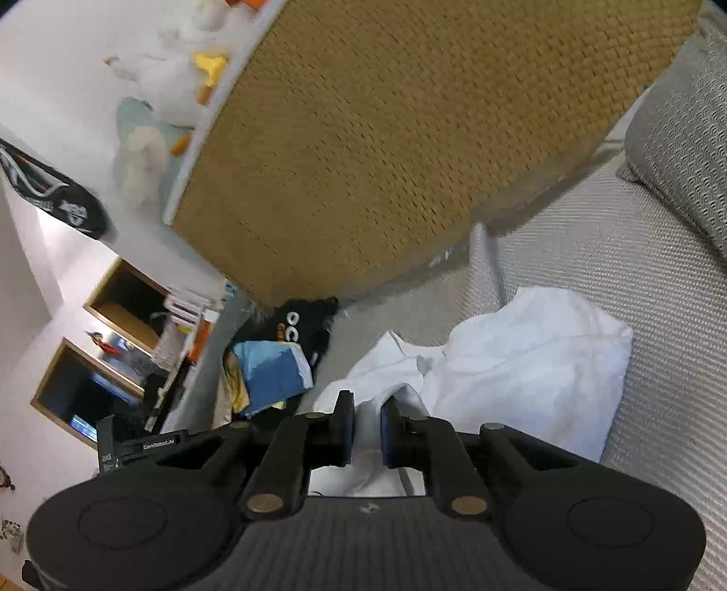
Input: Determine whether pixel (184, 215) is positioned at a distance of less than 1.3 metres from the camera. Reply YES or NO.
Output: YES
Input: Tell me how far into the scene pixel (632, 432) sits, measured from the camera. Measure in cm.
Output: 15.7 centimetres
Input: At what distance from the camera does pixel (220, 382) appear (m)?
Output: 0.611 metres
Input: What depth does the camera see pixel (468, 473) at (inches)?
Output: 2.4 inches
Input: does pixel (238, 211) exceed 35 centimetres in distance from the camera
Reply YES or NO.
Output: YES
